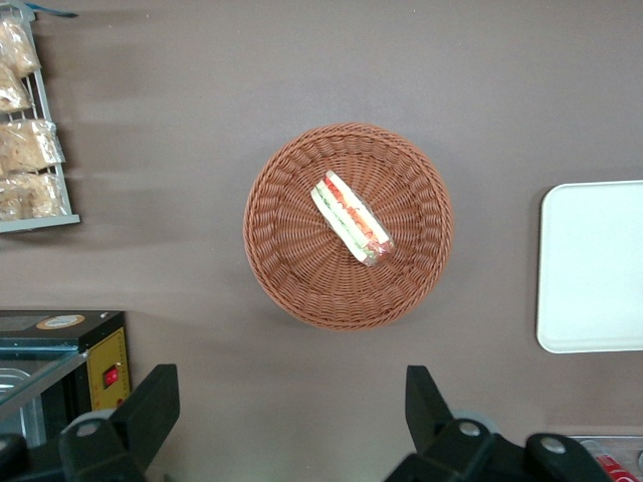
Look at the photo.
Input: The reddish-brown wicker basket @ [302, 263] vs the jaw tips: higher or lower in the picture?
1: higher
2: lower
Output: 1
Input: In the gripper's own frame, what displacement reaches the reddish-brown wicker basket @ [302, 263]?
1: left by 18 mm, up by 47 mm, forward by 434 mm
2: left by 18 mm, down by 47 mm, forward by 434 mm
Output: 2
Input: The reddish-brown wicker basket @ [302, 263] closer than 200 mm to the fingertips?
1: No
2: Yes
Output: 1
